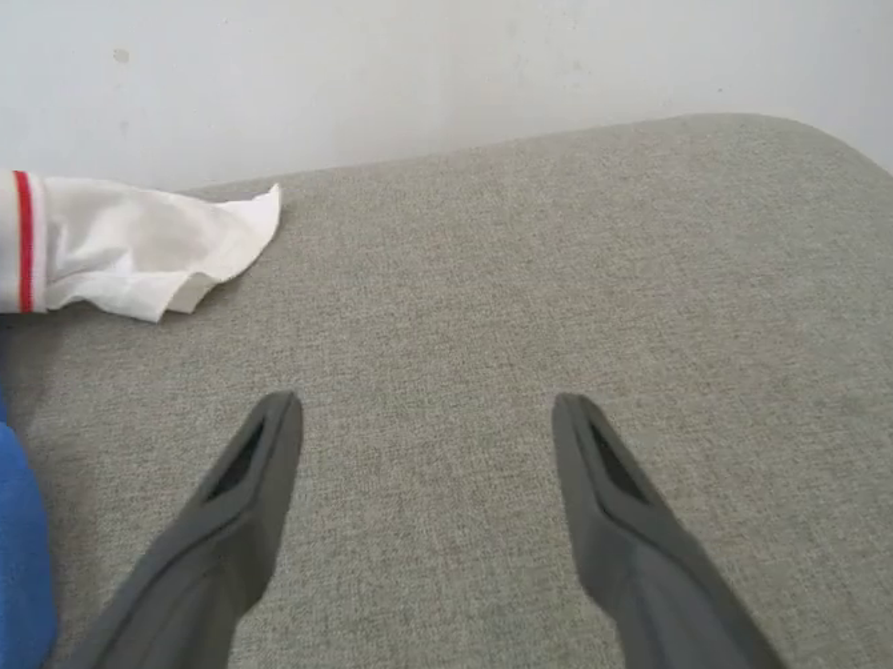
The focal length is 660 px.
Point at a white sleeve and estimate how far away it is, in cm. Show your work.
Pixel: (128, 248)
Endpoints: (126, 315), (132, 187)
Apparent size = sqrt((132 - 126)**2 + (315 - 187)**2) = 128 px
Physical size ~ 5.6 cm
Distance from the camera = focal length * physical size / apparent size = 660 * 5.6 / 128 = 28.9 cm
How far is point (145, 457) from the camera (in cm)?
22.0
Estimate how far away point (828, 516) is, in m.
0.192
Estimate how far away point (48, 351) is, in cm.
26.6
